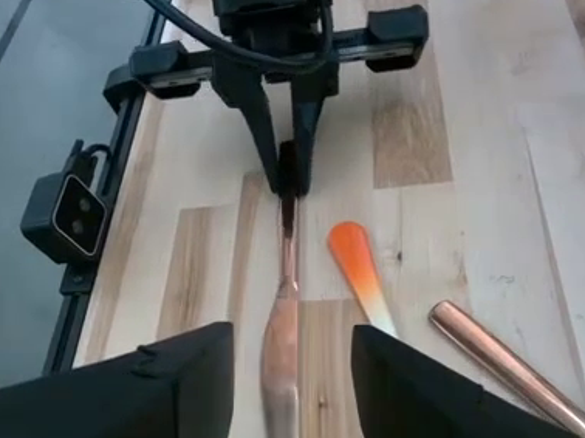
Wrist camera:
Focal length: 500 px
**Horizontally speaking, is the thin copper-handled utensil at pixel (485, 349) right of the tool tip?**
Yes

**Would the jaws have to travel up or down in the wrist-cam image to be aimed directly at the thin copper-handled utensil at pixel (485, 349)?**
down

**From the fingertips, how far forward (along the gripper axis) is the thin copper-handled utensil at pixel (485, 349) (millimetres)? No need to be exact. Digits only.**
118

